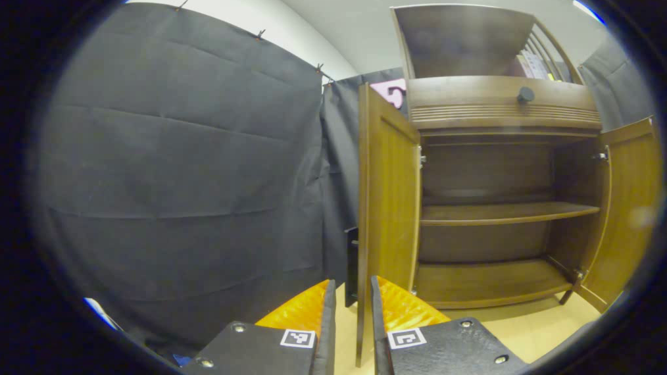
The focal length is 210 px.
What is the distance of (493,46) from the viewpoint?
50.4 cm

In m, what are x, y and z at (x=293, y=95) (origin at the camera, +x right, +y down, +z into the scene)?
(-0.275, -0.694, 1.265)

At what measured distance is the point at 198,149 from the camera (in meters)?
0.766

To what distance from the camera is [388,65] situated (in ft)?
8.710

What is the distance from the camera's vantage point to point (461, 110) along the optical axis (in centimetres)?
37.1

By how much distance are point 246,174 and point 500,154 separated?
43.24 inches

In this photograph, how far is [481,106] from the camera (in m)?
0.347

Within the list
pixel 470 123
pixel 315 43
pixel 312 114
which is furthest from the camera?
pixel 315 43

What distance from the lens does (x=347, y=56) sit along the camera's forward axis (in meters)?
2.671

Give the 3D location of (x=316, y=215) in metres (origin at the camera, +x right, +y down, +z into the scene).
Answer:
(-0.108, 0.197, 1.286)

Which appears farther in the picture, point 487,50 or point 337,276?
point 337,276

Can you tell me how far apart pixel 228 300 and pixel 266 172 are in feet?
2.538

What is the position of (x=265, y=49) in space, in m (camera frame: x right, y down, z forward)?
(-0.469, -1.016, 1.048)

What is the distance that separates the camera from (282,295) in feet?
3.343

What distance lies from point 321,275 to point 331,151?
0.935m

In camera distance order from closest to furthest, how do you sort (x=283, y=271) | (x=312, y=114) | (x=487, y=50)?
1. (x=487, y=50)
2. (x=283, y=271)
3. (x=312, y=114)

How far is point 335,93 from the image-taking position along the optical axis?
152.2cm

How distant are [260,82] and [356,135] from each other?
2.410ft

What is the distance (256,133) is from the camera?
1013mm

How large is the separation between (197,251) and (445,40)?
150.4 centimetres

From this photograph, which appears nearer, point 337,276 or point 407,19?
point 407,19

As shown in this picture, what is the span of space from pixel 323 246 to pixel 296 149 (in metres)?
0.704

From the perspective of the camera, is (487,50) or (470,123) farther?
(487,50)
